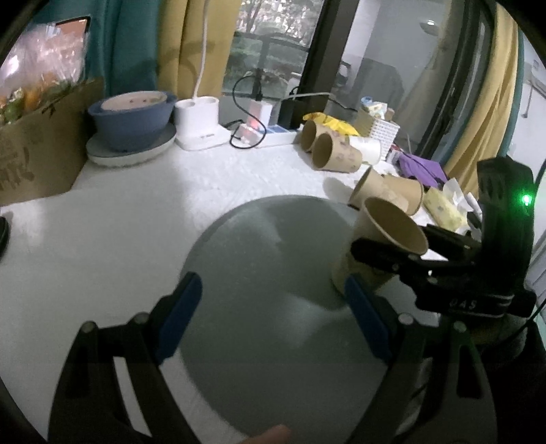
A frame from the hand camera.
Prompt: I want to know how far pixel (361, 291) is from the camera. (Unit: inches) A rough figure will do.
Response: Approx. 4 inches

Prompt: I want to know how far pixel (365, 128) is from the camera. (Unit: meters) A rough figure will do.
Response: Approx. 0.48 meters

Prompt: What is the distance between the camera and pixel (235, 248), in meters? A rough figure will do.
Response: Approx. 0.21 meters

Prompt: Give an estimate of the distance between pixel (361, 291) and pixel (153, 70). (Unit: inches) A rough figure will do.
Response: Approx. 18 inches

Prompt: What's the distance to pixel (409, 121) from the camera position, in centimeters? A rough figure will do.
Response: Approx. 79 centimeters

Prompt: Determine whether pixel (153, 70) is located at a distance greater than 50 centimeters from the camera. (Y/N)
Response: N

